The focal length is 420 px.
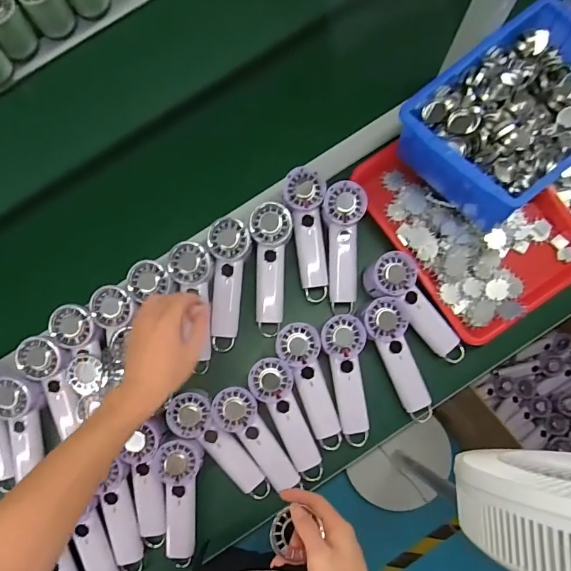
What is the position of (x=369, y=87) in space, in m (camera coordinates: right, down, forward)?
(0.148, -0.341, 0.803)

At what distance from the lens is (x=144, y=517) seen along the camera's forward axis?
0.562 meters

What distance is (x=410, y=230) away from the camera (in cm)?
67.8

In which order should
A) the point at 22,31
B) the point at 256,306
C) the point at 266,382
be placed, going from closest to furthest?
the point at 266,382 < the point at 256,306 < the point at 22,31

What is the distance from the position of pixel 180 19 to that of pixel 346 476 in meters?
1.238

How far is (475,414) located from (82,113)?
44.69 inches

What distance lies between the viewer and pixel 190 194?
2.870 feet

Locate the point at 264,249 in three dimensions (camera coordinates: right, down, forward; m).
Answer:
(-0.033, -0.048, 0.649)

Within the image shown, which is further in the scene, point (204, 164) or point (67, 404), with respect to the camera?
point (204, 164)

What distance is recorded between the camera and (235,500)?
591 millimetres

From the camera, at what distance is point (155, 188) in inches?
34.18

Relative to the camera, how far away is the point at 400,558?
3.930 feet

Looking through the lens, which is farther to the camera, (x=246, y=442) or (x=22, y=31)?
(x=22, y=31)

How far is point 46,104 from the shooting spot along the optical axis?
0.864 metres

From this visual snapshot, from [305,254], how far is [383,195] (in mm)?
164

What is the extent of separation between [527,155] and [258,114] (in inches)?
18.29

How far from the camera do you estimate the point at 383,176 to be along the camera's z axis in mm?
706

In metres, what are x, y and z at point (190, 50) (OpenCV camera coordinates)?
(-0.192, -0.461, 0.922)

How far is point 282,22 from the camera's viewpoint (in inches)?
35.99

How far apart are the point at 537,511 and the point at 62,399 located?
60.9 cm

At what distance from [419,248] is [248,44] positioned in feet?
1.894

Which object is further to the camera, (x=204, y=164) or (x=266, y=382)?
(x=204, y=164)

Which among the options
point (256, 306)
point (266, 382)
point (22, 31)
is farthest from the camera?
point (22, 31)
